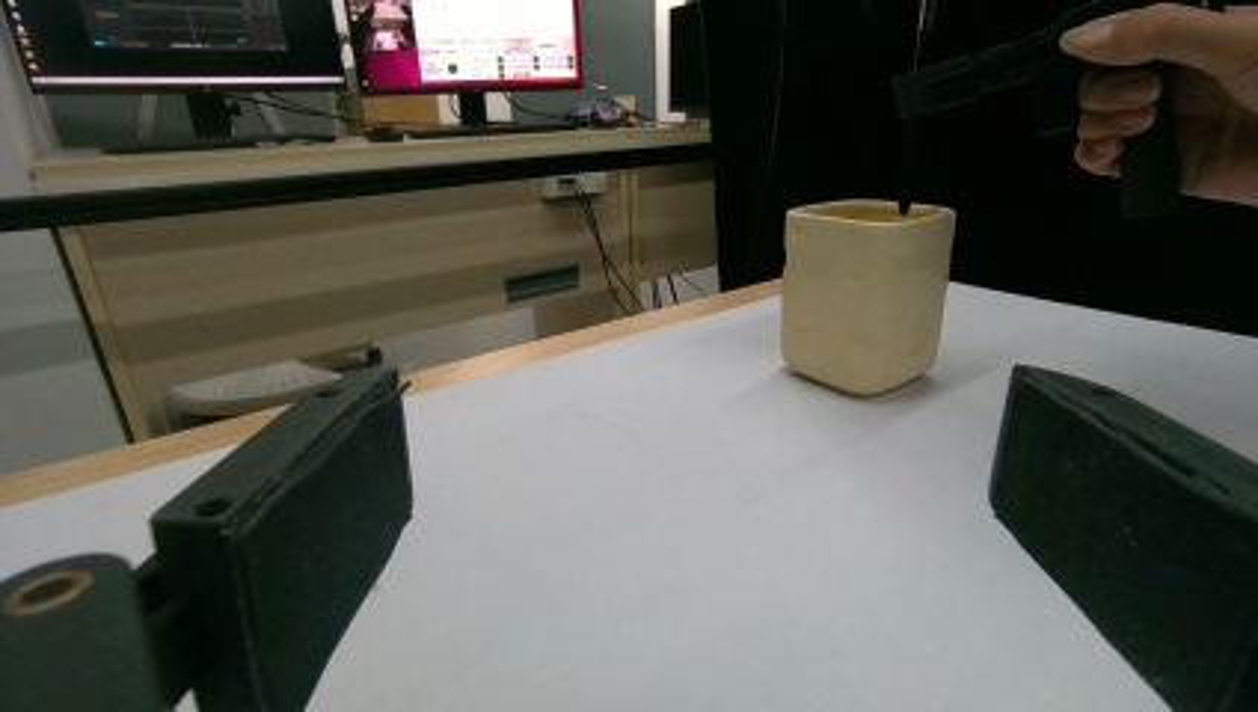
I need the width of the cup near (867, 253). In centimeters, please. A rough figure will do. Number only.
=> 10
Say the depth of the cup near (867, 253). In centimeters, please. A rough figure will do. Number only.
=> 37
